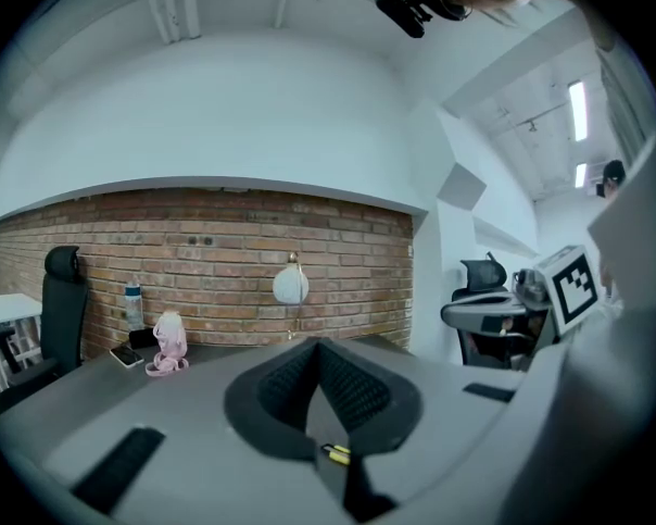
From the lens, the surface at <445, 204> is about 77.8 centimetres away.
Along the camera's viewing axis, the surface at <291, 245> is 69.8 centimetres out.
Comparing the surface at <211, 269> and the surface at <410, 185>, the more distant object is the surface at <410, 185>.
Comparing the surface at <450, 145> with the surface at <252, 174>, the object at greater depth is the surface at <450, 145>.
